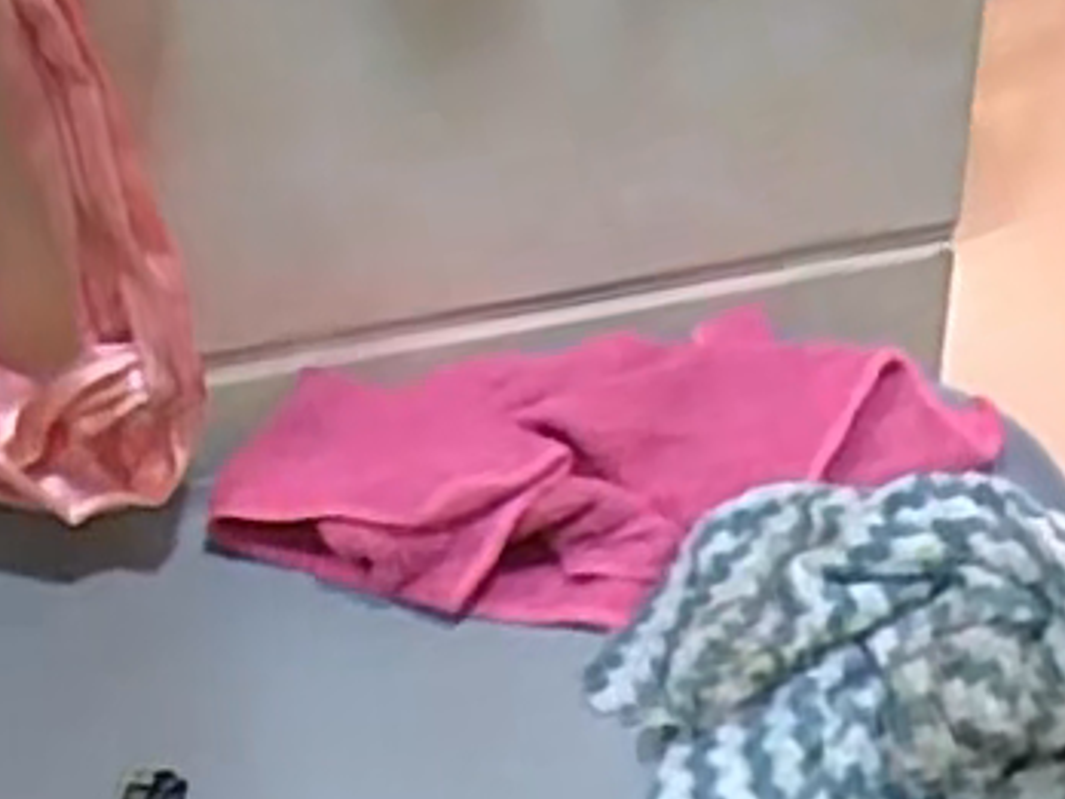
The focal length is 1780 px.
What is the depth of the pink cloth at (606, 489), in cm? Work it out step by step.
Edge pixels: (209, 538), (999, 416)
Actual size: about 24.4 cm
Apparent size = sqrt((999 - 209)^2 + (538 - 416)^2) = 799 px
Distance from the camera = focal length * actual size / apparent size = 1780 * 24.4 / 799 = 54.4 cm
